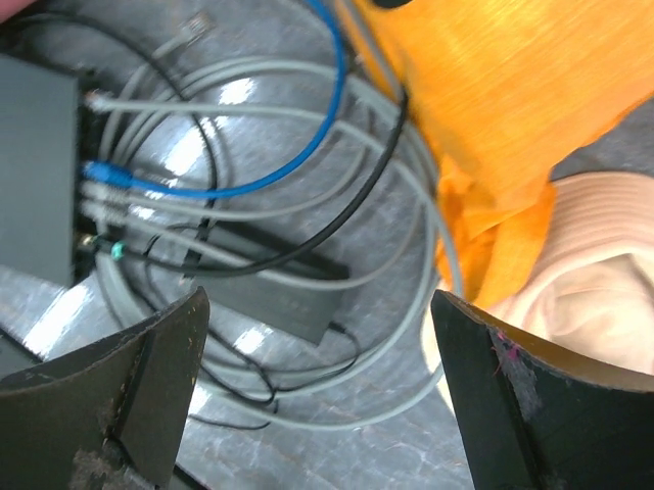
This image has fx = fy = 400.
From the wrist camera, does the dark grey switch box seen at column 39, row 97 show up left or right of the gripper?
left
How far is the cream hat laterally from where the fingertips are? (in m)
0.200 right
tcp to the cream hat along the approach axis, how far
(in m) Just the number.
0.081
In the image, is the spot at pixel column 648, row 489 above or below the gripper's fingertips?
below
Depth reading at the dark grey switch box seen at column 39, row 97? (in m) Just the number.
0.254
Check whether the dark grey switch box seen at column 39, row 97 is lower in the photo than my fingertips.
no
